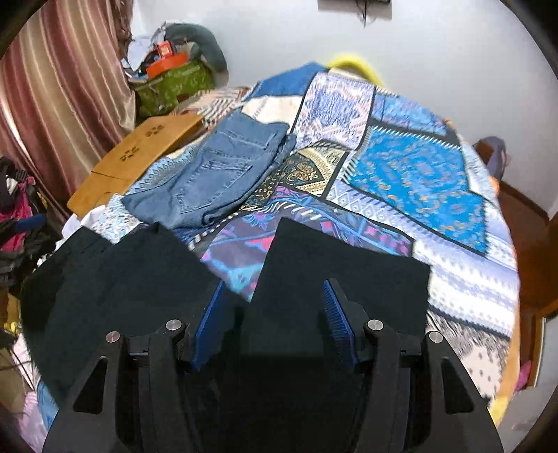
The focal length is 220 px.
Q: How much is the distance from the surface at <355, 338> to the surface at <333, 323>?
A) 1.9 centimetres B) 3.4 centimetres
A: A
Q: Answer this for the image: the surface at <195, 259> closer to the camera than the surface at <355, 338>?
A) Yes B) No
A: B
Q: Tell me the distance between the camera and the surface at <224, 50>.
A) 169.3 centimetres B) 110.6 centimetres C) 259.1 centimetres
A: B
